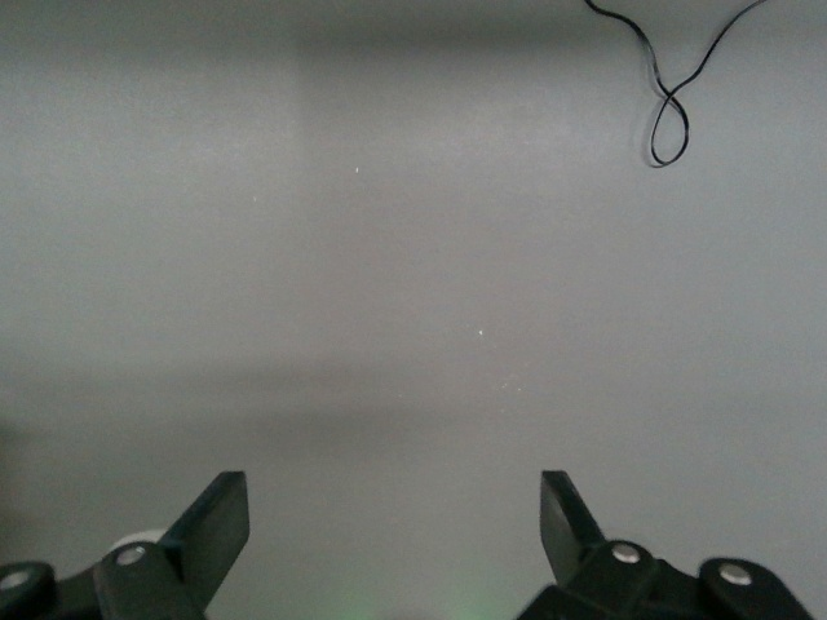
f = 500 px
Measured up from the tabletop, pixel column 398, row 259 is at zero millimetres.
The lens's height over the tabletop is five hundred seventy-seven millimetres.
